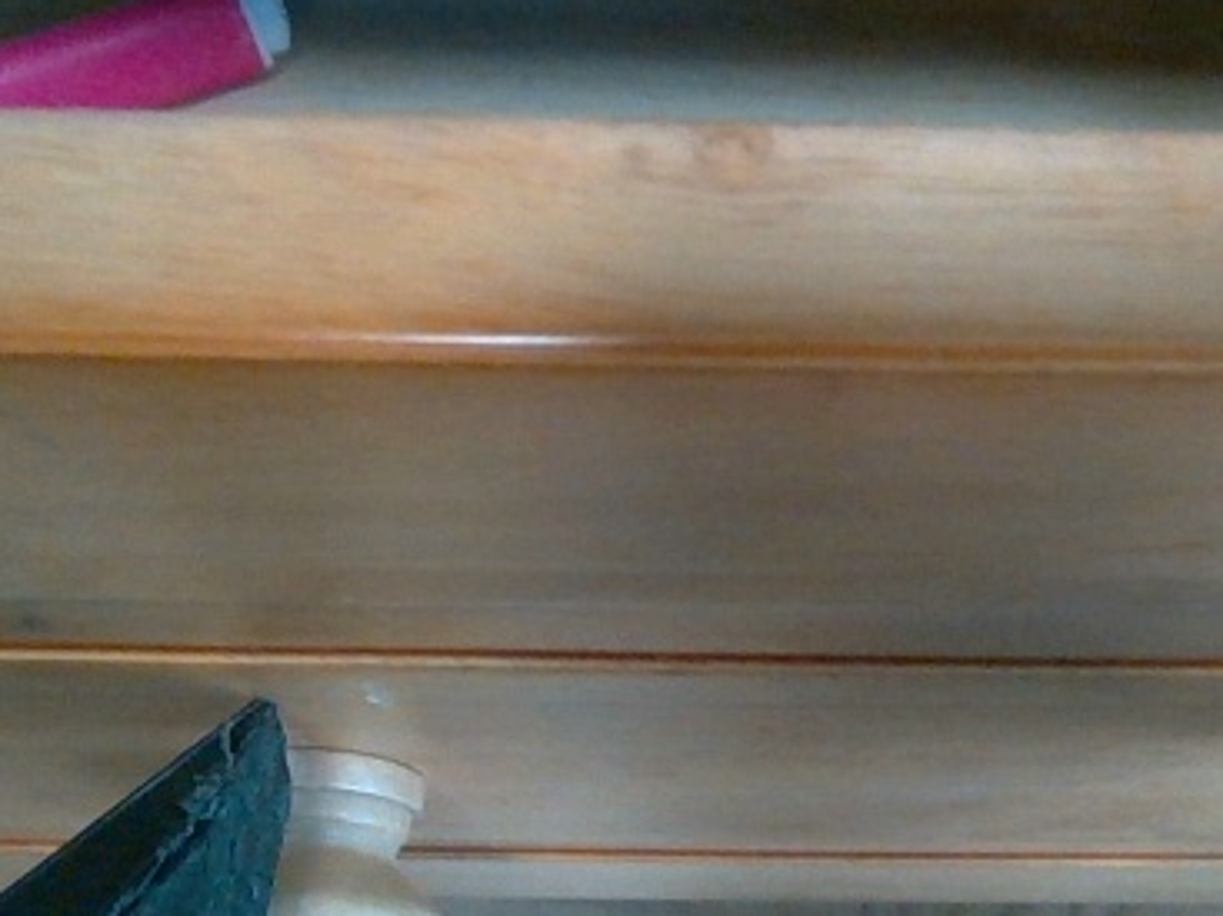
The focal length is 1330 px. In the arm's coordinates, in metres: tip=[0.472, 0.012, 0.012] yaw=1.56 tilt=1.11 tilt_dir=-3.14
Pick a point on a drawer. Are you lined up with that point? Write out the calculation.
Drawer: pixel (698, 454)
Where the gripper would land, going straight down: (798, 734)
Gap right in the image ≈ -0.007 m
Gap up in the image ≈ 0.000 m
Image right, in the arm's axes = (cos(yaw), sin(yaw)) = (cos(1.56), sin(1.56)) = (0.011, 1.000)
Image up, in the arm's axes = (-sin(yaw), cos(yaw)) = (-1.000, 0.011)
Move = gap right × image right + gap up × image up = -0.007 × (0.011, 1.000) + 0.000 × (-1.000, 0.011) = (0.000, -0.007) m
Target = tip + move = (0.472, 0.012) + (0.000, -0.007) = (0.472, 0.005) m
Length of the move = √(0.000² + (-0.007)²) = 0.007 m
Lined up (within 0.02 m)? 0.007 < 0.02, so yes
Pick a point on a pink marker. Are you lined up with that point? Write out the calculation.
Pink marker: pixel (81, 51)
Where the gripper would land, going straight down: (798, 734)
Gap right in the image ≈ -0.100 m
Gap up in the image ≈ 0.118 m
Image right, in the arm's axes = (cos(yaw), sin(yaw)) = (cos(1.56), sin(1.56)) = (0.011, 1.000)
Image up, in the arm's axes = (-sin(yaw), cos(yaw)) = (-1.000, 0.011)
Move = gap right × image right + gap up × image up = -0.100 × (0.011, 1.000) + 0.118 × (-1.000, 0.011) = (-0.119, -0.099) m
Target = tip + move = (0.472, 0.012) + (-0.119, -0.099) = (0.353, -0.087) m
Length of the move = √((-0.119)² + (-0.099)²) = 0.155 m
Lined up (within 0.02 m)? 0.155 ≥ 0.02, so no
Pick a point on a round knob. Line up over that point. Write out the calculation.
Round knob: pixel (344, 891)
Where the gripper would land, going straight down: (798, 734)
Gap right in the image ≈ -0.035 m
Gap up in the image ≈ -0.009 m
Image right, in the arm's axes = (cos(yaw), sin(yaw)) = (cos(1.56), sin(1.56)) = (0.011, 1.000)
Image up, in the arm's axes = (-sin(yaw), cos(yaw)) = (-1.000, 0.011)
Move = gap right × image right + gap up × image up = -0.035 × (0.011, 1.000) + (-0.009) × (-1.000, 0.011) = (0.009, -0.035) m
Target = tip + move = (0.472, 0.012) + (0.009, -0.035) = (0.481, -0.023) m
Length of the move = √(0.009² + (-0.035)²) = 0.036 m
Lined up before moving (within 0.02 m)? 0.036 ≥ 0.02, so no
